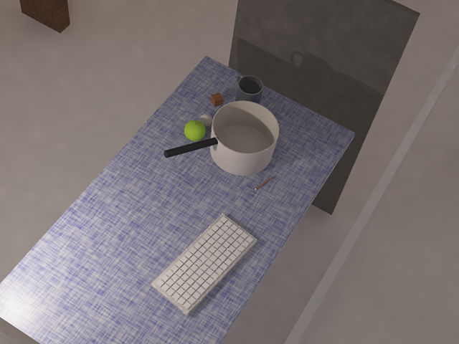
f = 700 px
the spot at pixel [221, 127] observed depth (m) = 2.19
3D distance between the block at [216, 99] and the spot at pixel [4, 208] (m) = 1.16
the pot at [239, 135] camera depth (m) = 2.18
lens-to-block at [216, 99] distance (m) = 2.23
the keyboard at [204, 264] depth (m) = 1.91
